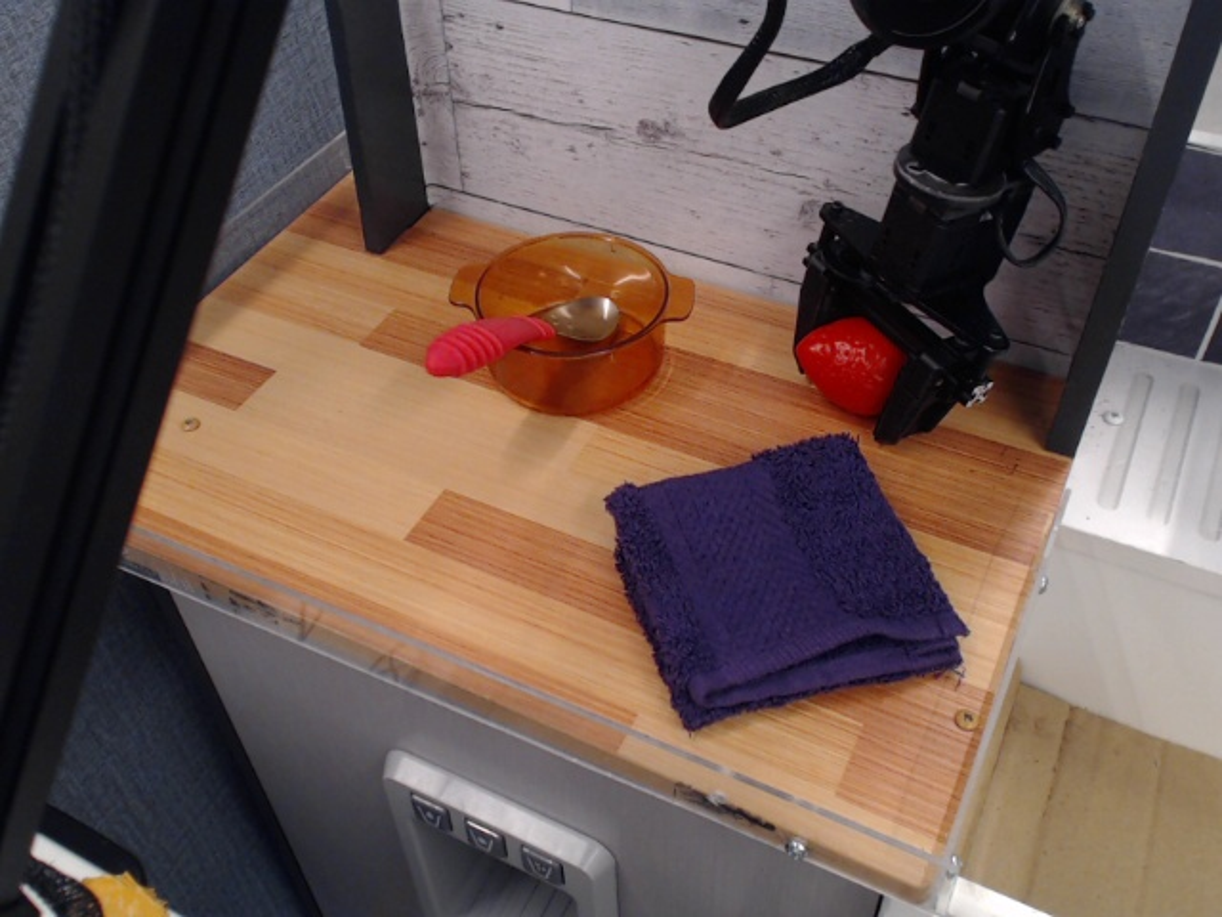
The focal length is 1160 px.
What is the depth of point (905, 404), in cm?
45.4
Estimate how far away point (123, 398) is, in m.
0.159
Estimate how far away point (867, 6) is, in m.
0.322
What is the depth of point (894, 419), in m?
0.463
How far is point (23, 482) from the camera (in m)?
0.153
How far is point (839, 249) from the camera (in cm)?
47.6
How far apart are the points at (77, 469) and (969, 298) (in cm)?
36.0
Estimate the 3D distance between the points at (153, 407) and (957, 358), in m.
0.336
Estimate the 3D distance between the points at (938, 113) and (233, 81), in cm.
30.8
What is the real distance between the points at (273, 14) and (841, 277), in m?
0.355
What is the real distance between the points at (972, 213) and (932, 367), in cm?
5.8
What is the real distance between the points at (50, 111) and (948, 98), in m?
0.323
